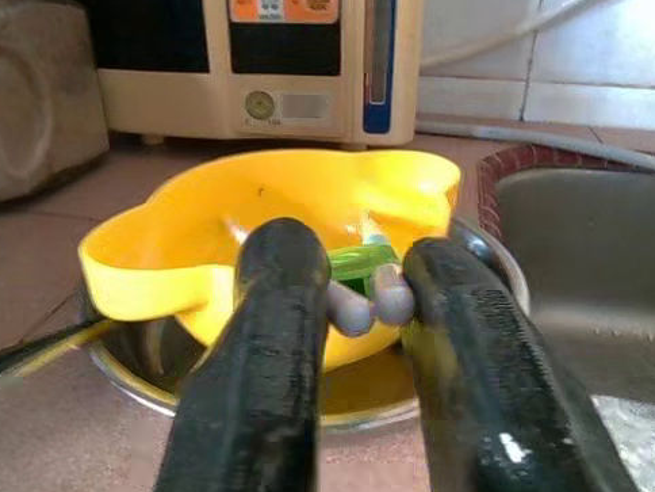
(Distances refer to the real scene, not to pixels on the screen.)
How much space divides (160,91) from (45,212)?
0.350ft

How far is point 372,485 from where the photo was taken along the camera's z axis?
0.15 m

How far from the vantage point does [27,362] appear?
14.9 centimetres

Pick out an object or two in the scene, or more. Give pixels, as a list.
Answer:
- green-and-white stick (360, 258)

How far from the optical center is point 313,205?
0.24m

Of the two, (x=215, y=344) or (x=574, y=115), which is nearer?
(x=215, y=344)

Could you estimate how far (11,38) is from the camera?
0.904 ft

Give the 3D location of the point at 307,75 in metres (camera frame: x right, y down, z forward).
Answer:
(-0.013, -0.106, 0.333)

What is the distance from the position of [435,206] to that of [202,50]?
0.674 ft

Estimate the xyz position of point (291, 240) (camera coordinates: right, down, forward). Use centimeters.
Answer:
(-0.6, -0.1, 9.5)

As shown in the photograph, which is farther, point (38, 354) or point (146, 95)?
point (146, 95)

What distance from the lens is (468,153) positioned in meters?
0.40

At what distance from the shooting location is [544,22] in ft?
1.44

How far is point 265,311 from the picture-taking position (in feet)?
0.23

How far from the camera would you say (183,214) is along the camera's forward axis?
206 millimetres

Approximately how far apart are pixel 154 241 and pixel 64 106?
0.18 meters

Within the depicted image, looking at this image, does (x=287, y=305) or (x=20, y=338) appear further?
(x=20, y=338)

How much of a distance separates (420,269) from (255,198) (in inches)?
6.14
